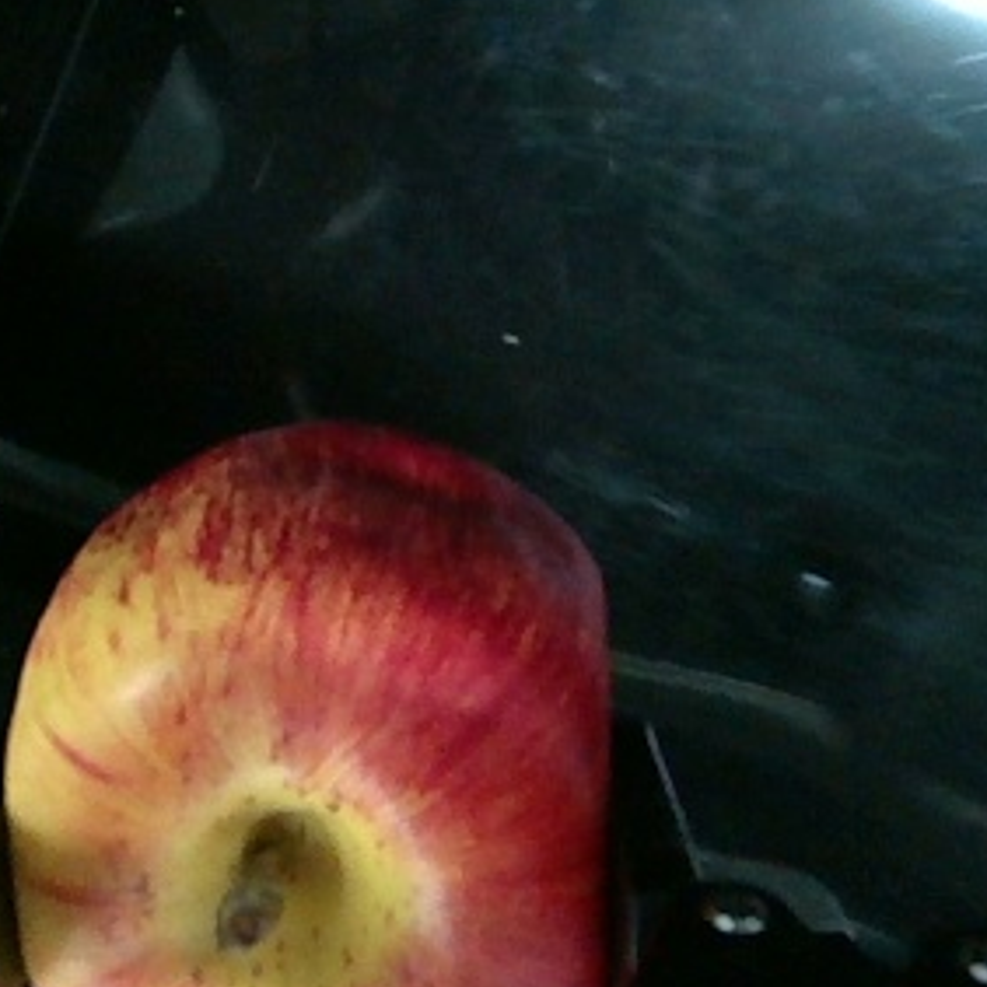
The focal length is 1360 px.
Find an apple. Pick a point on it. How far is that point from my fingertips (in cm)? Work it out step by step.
Where the fingertips would meet: at (321, 828), depth ≈ 16.4 cm
Apple: at (313, 705), depth ≈ 12.7 cm
Ahead = object depth - fingertip depth = 12.7 - 16.4 = -3.7 cm
Right of the fingertips ≈ 0.2 cm
Down from the fingertips ≈ -2.6 cm
Total distance = √(ahead² + right² + down²) = √((-3.7)² + 0.2² + (-2.6)²) = 4.5 cm
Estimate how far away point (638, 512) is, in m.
0.231
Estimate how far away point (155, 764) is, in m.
0.128
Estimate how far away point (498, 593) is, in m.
0.137
